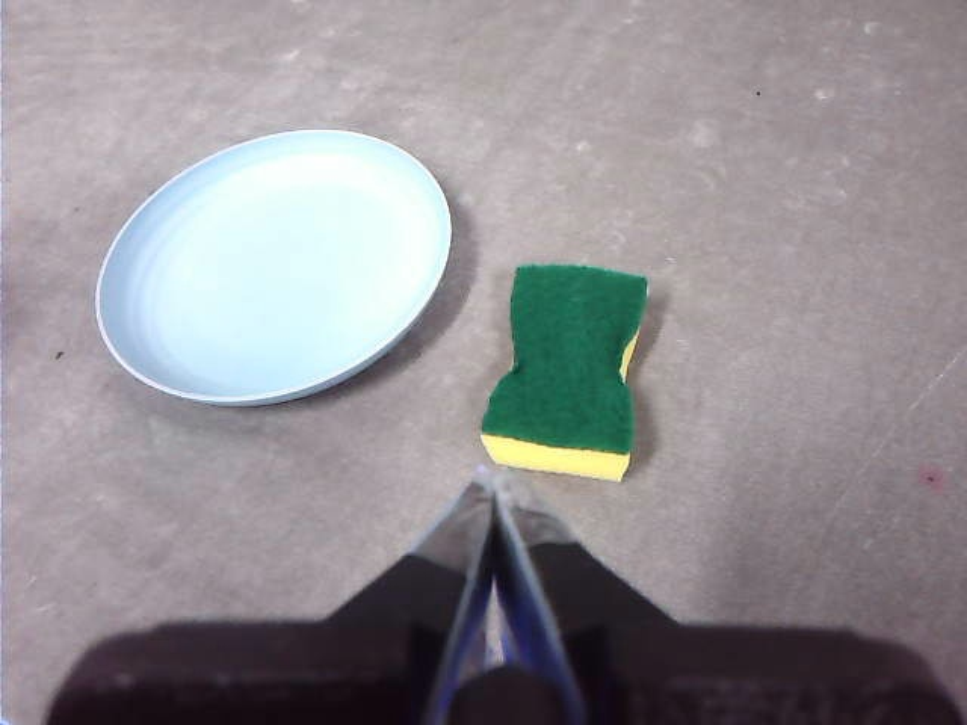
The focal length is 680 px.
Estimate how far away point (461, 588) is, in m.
0.09
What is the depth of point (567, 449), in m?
0.29
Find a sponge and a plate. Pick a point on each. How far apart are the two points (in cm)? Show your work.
Sponge: pixel (559, 416), depth ≈ 29.9 cm
Plate: pixel (287, 257), depth ≈ 40.4 cm
Offset in the image plane ≈ 17.4 cm
Depth offset = 40.4 − 29.9 = 10.5 cm
Total distance = √(offset in the image plane² + depth offset²) = √(17.4² + 10.5²) = 20.3 cm
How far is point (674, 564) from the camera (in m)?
0.29
